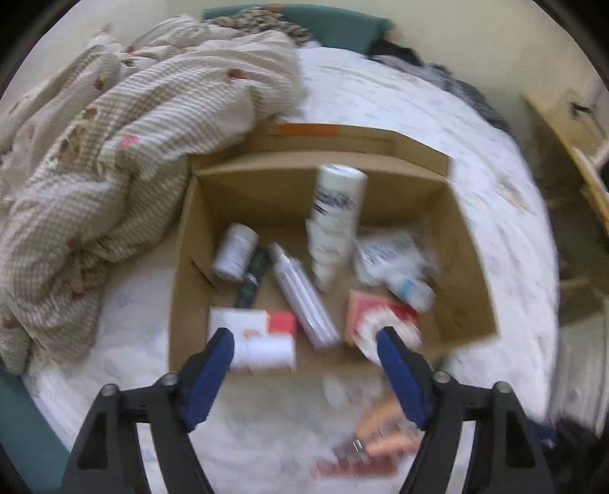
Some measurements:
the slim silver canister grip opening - 3 cm
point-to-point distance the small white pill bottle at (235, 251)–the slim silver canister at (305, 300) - 9 cm
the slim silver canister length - 13 cm
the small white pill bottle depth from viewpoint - 24 cm
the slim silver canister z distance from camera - 23 cm
